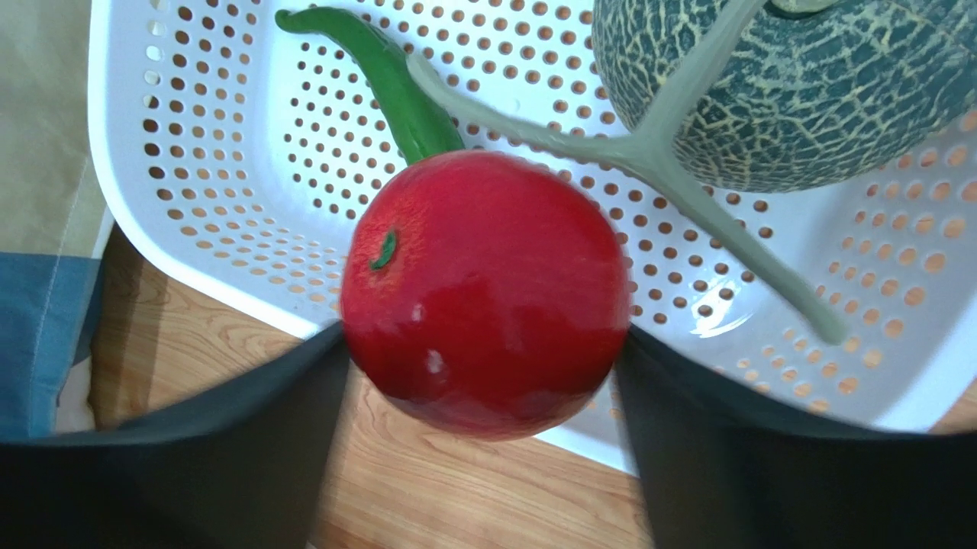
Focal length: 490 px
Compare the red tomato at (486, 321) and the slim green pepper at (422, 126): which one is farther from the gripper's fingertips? The slim green pepper.
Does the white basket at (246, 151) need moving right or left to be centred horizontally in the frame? Right.
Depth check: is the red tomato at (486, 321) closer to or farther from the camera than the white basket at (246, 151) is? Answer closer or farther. Closer.
